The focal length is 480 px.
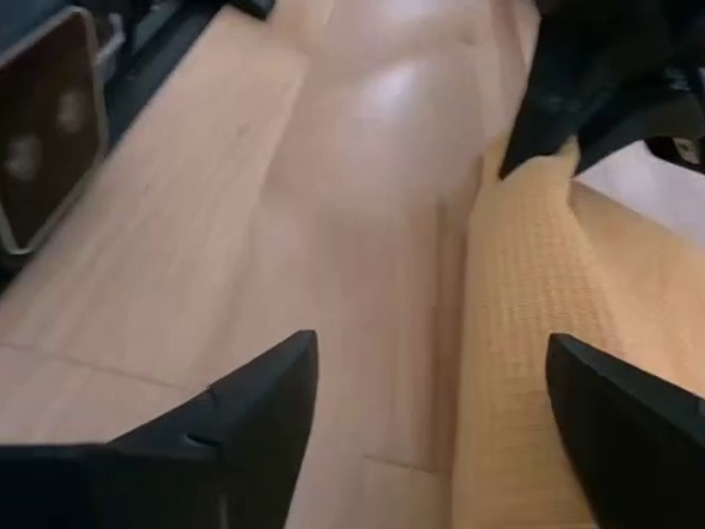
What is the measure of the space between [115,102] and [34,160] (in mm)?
66

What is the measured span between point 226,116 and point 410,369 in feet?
0.366

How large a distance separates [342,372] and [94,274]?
0.068 metres

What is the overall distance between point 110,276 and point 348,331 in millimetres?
65

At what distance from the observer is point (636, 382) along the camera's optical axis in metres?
0.076

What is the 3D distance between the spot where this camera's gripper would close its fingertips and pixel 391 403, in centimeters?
3.3

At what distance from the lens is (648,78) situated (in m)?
0.197

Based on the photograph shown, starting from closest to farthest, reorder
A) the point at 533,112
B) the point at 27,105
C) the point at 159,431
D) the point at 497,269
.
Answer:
the point at 159,431 < the point at 27,105 < the point at 497,269 < the point at 533,112

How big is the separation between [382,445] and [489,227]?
0.083 meters

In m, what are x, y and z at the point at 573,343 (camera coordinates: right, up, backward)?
(0.046, -0.016, -0.095)

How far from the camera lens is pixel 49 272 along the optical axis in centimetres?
12.0

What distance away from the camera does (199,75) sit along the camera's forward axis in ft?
0.607

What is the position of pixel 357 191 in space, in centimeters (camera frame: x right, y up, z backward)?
(0.2, 2.7, -18.0)

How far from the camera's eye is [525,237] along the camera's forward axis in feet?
0.489

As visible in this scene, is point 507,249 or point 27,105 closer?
point 27,105

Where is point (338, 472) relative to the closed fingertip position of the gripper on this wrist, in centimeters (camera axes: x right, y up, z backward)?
(-2.2, -3.2, -0.9)

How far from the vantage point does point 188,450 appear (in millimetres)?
58

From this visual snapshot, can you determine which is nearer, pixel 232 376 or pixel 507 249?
pixel 232 376

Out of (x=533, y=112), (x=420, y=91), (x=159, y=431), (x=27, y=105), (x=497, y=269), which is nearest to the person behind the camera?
(x=159, y=431)

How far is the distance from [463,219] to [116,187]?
0.411 ft

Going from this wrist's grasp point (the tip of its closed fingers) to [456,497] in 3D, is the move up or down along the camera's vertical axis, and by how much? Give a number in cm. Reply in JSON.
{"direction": "down", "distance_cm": 4.0}

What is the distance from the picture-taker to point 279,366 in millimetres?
85

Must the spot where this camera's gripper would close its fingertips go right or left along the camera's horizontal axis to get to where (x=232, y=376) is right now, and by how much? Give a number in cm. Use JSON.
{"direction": "left", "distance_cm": 3.8}

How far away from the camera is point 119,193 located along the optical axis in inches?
5.54

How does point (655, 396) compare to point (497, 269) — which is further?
point (497, 269)

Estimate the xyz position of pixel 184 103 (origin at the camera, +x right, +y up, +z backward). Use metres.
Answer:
(-0.059, 0.057, -0.173)

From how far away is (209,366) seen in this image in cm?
12.1
